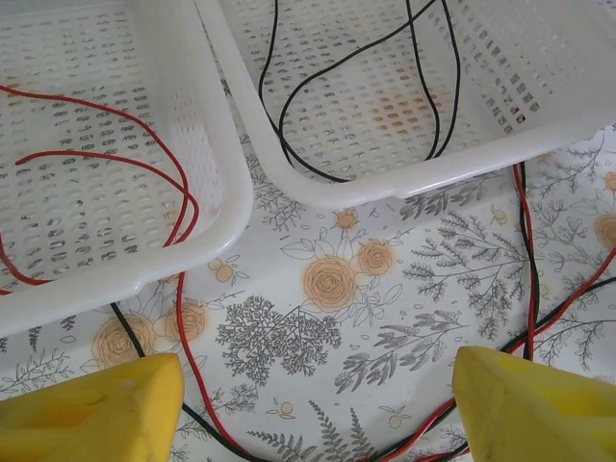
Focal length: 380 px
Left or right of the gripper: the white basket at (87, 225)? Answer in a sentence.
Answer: The lateral correction needed for the white basket at (87, 225) is to the left.
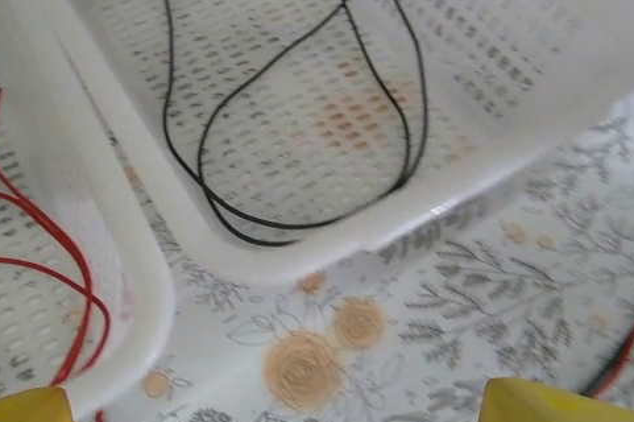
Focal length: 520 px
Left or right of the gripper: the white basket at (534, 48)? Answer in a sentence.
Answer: The lateral correction needed for the white basket at (534, 48) is to the right.
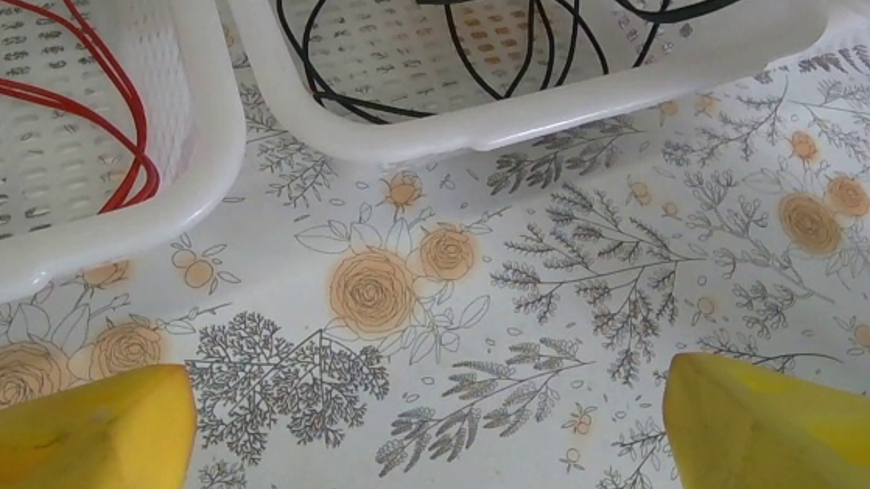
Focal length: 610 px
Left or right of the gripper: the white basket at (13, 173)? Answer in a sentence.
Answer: The lateral correction needed for the white basket at (13, 173) is to the left.
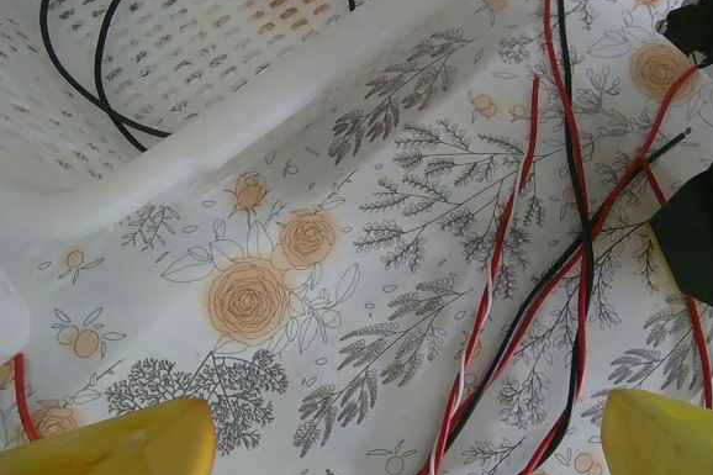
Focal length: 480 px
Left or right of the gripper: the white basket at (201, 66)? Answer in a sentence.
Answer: The lateral correction needed for the white basket at (201, 66) is to the left.
